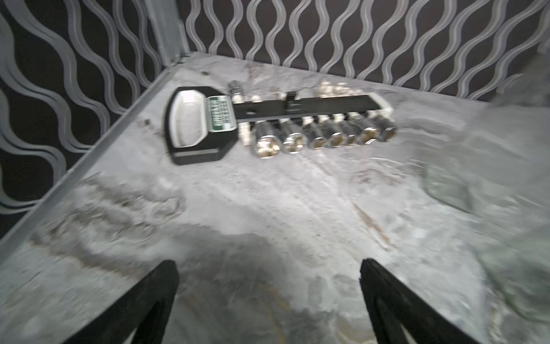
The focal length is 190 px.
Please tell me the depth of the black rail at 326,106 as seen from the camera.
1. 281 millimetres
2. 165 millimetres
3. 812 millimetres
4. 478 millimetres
1. 281 millimetres
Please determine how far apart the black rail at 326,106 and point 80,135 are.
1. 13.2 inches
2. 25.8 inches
1. 13.2 inches
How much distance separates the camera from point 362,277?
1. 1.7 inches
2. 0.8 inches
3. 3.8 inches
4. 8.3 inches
3. 3.8 inches
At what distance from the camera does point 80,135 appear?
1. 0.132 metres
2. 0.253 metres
2. 0.253 metres
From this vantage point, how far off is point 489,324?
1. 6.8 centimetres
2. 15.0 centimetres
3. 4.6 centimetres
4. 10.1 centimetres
2. 15.0 centimetres
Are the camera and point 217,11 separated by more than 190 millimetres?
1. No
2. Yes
2. Yes
